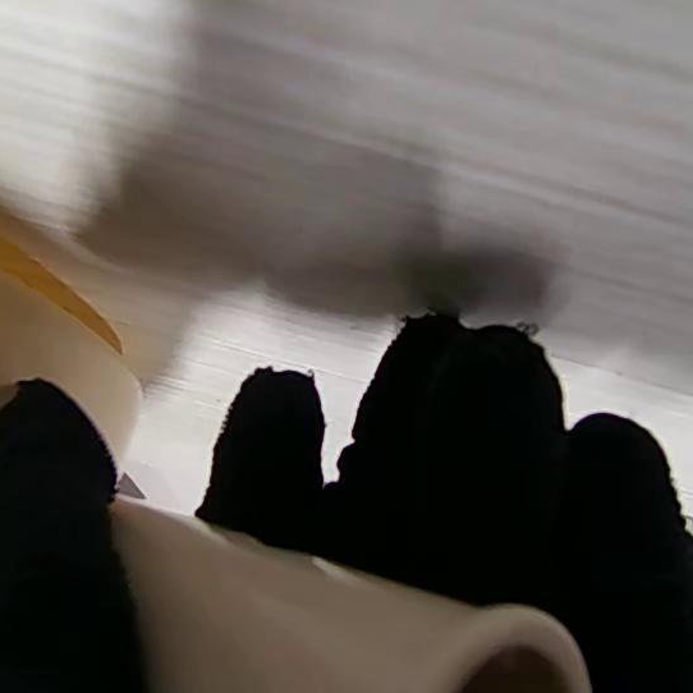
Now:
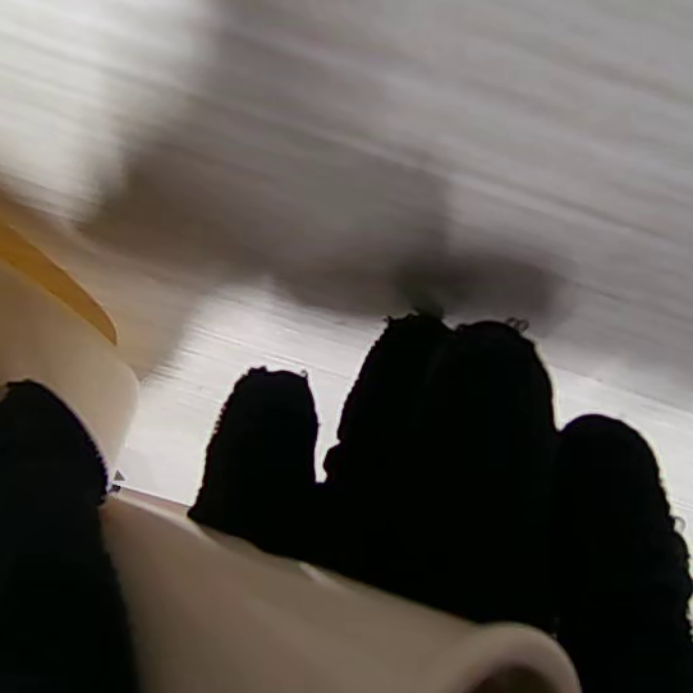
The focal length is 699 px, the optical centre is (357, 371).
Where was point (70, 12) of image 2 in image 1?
[73, 26]
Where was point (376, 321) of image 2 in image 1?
[391, 323]
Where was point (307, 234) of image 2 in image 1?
[316, 238]
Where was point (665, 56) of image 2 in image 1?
[669, 36]
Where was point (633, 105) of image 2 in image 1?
[639, 87]
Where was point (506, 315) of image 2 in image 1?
[517, 317]
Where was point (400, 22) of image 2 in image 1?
[400, 16]
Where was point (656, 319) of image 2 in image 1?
[672, 307]
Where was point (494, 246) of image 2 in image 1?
[504, 240]
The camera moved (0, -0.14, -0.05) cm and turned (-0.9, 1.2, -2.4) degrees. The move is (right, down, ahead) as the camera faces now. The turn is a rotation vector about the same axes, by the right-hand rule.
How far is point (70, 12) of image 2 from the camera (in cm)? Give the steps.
Match in image 1: (73, 26)
Lens distortion: small
Corrected for the turn = (73, 26) rotated by (0.9, -1.2, 2.4) degrees = (69, -3)
Disparity in y = -3 - 12 = -15 px
Pixels from centre = -3 - 371 = -374 px
Depth = (focal length × move down - pixels from centre × move ahead) / disparity = (699 × (-0.14) - (-374) × (-0.05)) / (-15) = (-97.86 - 18.7) / (-15) = -116.56 / (-15) = 7.8 cm
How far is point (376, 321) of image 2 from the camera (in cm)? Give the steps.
Match in image 1: (391, 323)
Lens distortion: small
Corrected for the turn = (391, 323) rotated by (0.9, -1.2, 2.4) degrees = (379, 313)
Disparity in y = 313 - 321 = -8 px, too small to triangulate
Depth ≈ 13.4 cm
